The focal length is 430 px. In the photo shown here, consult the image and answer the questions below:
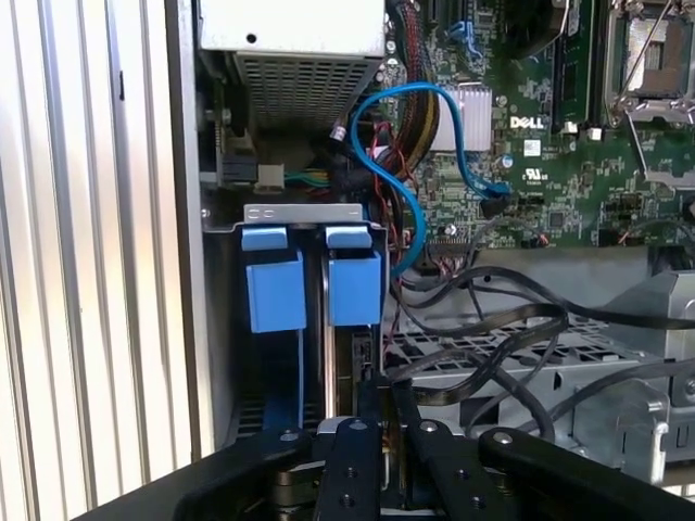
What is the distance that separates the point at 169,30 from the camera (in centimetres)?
13.6

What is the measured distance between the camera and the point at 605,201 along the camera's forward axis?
33.3cm

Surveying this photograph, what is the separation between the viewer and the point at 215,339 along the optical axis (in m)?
0.171

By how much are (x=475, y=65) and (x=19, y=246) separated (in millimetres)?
333

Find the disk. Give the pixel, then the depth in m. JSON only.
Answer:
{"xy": [356, 286], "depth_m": 0.166}

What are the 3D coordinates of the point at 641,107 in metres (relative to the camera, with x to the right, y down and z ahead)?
(0.222, -0.119, 0.320)

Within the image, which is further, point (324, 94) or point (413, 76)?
point (413, 76)

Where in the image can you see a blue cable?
[408, 197]

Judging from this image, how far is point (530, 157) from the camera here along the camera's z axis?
0.316 metres

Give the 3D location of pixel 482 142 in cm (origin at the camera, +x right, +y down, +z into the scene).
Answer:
(9.5, -8.7, 30.1)

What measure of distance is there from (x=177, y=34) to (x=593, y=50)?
287 mm

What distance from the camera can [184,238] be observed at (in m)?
0.146

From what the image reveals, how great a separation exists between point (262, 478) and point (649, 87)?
1.259 ft

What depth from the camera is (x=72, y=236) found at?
0.940 ft

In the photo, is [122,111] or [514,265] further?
[514,265]

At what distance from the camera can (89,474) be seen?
305 millimetres

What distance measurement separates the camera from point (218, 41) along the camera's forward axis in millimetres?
139

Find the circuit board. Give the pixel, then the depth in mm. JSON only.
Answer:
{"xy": [543, 162], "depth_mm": 319}

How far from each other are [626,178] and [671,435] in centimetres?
18.8

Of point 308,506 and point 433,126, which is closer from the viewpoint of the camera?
point 308,506
